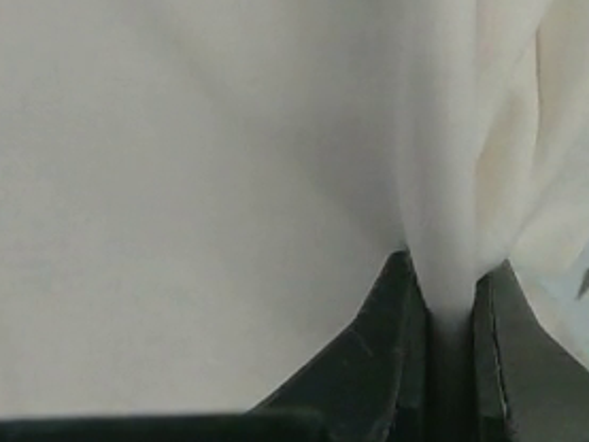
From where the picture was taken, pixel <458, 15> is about 123mm away.
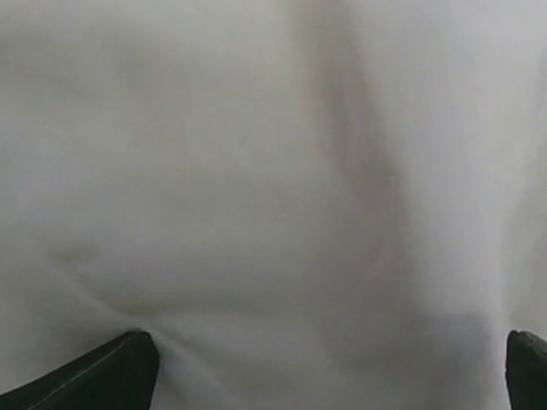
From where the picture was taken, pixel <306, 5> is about 151mm away.
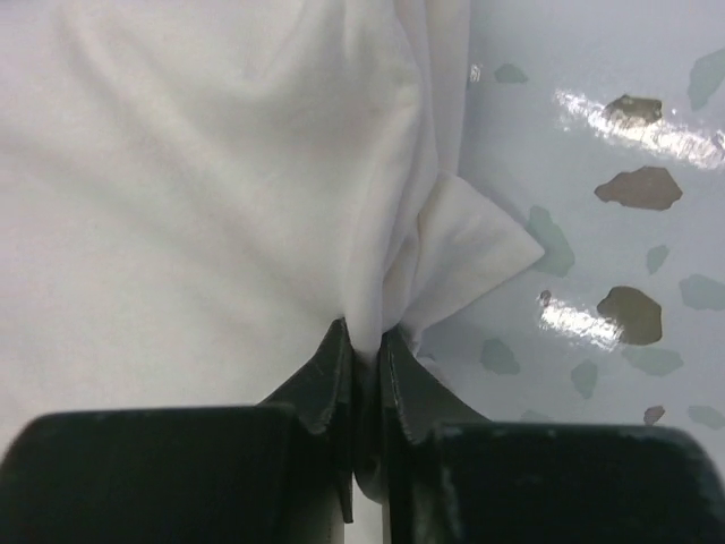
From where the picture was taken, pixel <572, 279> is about 133mm away.
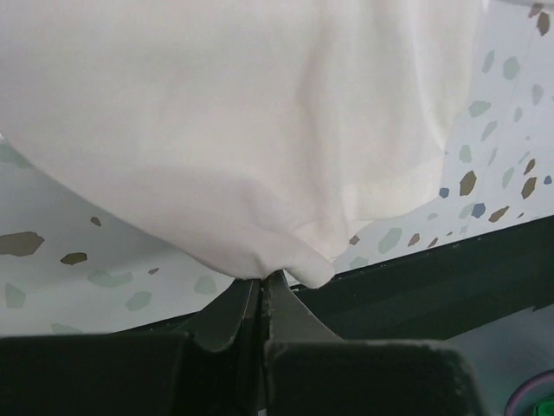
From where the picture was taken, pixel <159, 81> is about 130mm away.
